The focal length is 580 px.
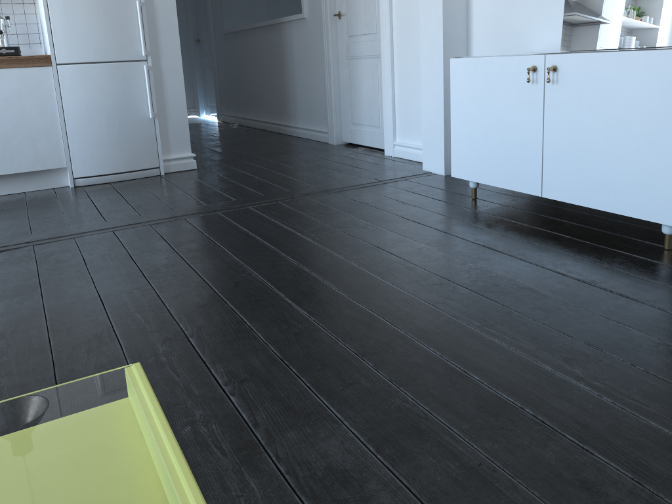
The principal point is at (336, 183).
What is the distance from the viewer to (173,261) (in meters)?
2.31

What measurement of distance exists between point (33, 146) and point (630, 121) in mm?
3456

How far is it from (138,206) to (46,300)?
1.33m

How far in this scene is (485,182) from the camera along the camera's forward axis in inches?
112

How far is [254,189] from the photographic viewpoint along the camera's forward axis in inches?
140

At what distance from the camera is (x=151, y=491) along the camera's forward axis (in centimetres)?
866

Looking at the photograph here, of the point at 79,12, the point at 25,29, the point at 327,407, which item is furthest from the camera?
the point at 25,29

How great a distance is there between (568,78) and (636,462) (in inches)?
63.6

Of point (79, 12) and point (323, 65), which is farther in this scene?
point (323, 65)

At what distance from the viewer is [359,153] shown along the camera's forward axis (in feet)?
15.4

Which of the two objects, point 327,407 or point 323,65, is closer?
point 327,407

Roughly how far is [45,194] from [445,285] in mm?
2877

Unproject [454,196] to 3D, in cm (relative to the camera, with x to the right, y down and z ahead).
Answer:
(64, 7, 313)

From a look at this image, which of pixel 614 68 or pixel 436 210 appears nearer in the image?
pixel 614 68

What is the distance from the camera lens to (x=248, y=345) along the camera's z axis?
5.21ft

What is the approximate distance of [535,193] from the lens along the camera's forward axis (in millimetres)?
2564

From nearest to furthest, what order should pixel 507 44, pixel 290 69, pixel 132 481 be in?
1. pixel 507 44
2. pixel 290 69
3. pixel 132 481

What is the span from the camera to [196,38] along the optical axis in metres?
8.61

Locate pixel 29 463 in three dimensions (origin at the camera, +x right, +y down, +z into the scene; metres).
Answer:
(-4.18, 3.83, 7.90)

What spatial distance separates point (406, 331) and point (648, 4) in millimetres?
1901

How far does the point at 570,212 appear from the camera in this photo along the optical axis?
2697mm

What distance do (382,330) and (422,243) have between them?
79 centimetres

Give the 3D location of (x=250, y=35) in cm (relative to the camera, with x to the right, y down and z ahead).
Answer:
(-99, -171, 667)
